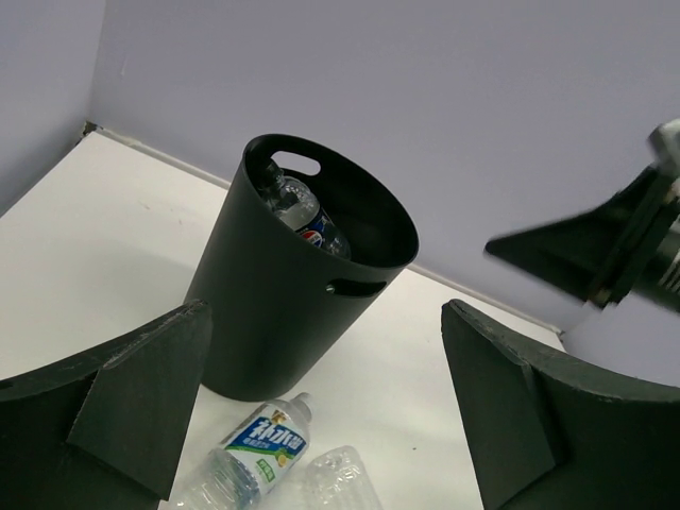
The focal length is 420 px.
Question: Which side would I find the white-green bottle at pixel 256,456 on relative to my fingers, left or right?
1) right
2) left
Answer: 2) left

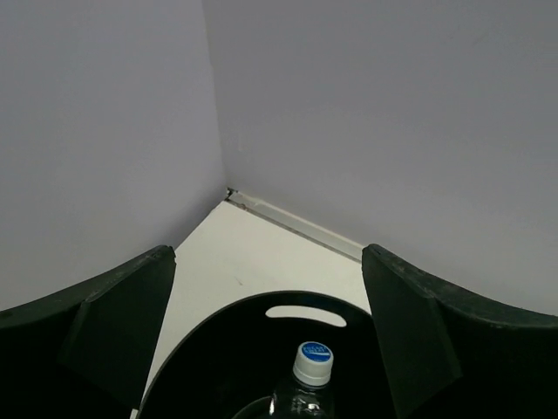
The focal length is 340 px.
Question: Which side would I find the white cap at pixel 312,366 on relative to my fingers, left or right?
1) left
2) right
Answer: 2) right

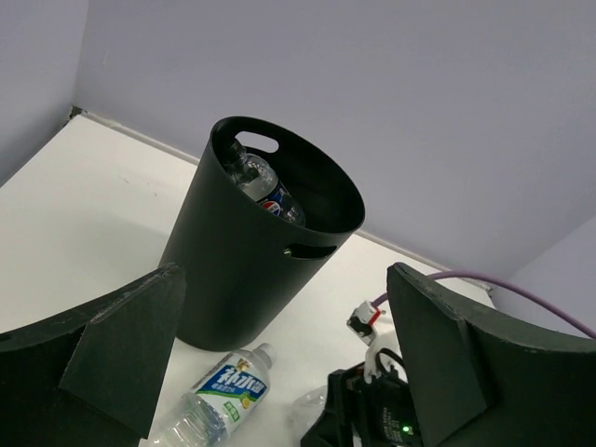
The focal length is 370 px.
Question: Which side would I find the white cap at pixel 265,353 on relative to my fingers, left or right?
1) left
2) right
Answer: 1) left

